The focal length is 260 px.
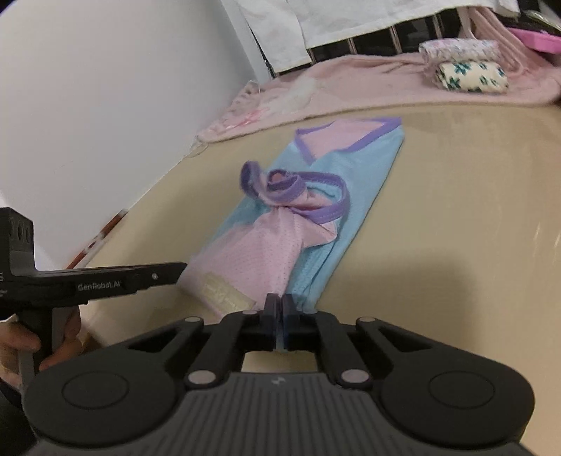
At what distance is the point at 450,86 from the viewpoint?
32.2 centimetres

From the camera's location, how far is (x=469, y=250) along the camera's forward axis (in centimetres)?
14.7

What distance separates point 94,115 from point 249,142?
1.148 ft

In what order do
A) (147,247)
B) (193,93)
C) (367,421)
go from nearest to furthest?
(367,421) < (147,247) < (193,93)

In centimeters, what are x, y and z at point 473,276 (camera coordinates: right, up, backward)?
(12.4, -2.4, -13.3)

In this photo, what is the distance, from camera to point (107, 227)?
45.8 cm

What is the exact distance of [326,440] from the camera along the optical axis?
3.7 centimetres

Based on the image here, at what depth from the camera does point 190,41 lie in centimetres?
58.3

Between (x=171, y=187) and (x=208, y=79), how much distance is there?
423mm

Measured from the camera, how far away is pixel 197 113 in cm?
65.3

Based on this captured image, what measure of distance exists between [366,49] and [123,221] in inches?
30.39

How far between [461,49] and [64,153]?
744mm

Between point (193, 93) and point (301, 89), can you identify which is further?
point (193, 93)

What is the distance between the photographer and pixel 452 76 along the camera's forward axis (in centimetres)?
30.8

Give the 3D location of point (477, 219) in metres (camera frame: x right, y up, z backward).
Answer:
(0.153, 0.015, -0.161)

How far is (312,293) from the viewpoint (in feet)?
0.521

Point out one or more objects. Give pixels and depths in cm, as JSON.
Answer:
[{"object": "beige label", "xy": [223, 293], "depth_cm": 17.1}, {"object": "white wall", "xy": [105, 87], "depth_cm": 41.1}]

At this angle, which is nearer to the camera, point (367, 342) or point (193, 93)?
point (367, 342)
